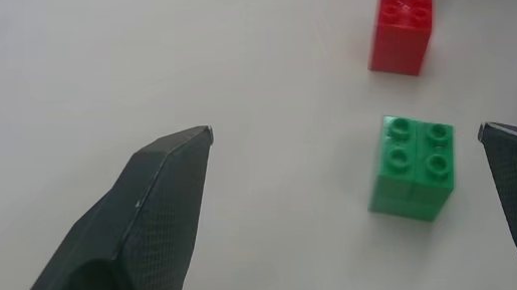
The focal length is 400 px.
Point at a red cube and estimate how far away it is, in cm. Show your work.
Pixel: (403, 30)
Edge pixels: (375, 28), (430, 35)
Size in pixels = √((430 - 375)² + (35 - 28)²) = 55 px
True size ≈ 3.1 cm
Depth = focal length · true size / size in pixels = 400 · 3.1 / 55 = 22.5 cm
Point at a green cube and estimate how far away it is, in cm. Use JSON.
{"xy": [414, 168], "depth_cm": 16.7}
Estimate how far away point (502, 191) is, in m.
0.094
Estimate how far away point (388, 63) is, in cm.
24.0
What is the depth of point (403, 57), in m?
0.234
